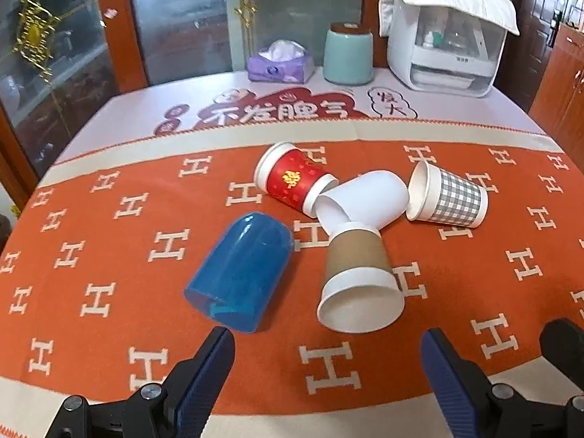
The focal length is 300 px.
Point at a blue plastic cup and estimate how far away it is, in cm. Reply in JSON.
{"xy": [242, 278], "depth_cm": 24.3}
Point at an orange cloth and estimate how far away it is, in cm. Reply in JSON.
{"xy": [93, 254], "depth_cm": 30.9}
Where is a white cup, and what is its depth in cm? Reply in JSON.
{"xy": [366, 200], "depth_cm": 30.4}
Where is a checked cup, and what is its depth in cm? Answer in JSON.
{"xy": [449, 195], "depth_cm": 31.2}
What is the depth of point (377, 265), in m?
0.24
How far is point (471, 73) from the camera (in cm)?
57.4
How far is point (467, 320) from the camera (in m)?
0.28
